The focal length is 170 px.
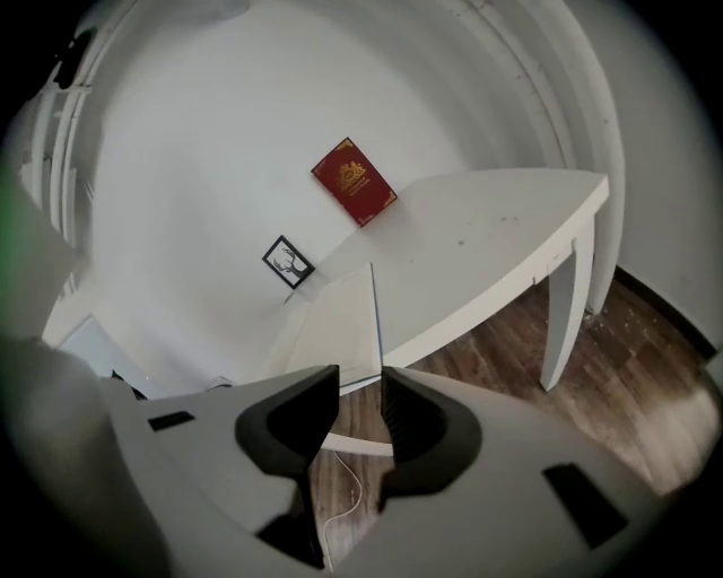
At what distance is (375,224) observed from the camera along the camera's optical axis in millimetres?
505

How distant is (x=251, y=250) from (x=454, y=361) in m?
1.093

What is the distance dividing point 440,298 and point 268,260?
74.5cm

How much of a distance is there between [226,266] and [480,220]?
0.958m

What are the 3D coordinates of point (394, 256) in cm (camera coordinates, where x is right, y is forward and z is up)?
(5.1, 26.7, 4.8)

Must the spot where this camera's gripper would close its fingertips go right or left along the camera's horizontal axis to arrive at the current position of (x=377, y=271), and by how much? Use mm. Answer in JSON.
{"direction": "right", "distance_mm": 31}

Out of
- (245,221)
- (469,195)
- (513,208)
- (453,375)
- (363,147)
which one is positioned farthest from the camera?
(453,375)

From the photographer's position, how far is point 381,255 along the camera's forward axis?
309 millimetres

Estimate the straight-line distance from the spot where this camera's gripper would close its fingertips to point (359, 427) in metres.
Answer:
1.044

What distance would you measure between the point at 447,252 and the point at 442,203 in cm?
16.0

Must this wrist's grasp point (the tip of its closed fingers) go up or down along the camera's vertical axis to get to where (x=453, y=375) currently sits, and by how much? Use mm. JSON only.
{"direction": "down", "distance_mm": 369}

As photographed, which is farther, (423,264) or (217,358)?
(217,358)

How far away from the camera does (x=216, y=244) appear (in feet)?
2.093

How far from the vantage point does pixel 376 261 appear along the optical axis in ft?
0.993

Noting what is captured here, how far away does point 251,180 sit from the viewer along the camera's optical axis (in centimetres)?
53.0

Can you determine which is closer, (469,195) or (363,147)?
(469,195)

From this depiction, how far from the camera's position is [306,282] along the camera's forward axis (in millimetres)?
651

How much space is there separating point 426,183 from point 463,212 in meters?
0.323

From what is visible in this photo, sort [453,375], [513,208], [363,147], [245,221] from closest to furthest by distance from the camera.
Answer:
[513,208] → [363,147] → [245,221] → [453,375]

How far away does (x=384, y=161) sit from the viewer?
534 millimetres

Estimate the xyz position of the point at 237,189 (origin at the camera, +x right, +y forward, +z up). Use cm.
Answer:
(-50.5, 53.9, 39.6)

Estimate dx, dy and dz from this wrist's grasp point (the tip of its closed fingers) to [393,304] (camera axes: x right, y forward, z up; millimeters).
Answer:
(40, 75, 34)

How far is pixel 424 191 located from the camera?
16.00 inches

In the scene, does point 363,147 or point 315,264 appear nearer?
point 363,147

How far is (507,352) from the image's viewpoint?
1.926 feet

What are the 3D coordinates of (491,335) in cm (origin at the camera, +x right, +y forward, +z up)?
(62.0, 68.9, -23.5)

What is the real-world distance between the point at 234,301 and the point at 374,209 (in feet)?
2.774
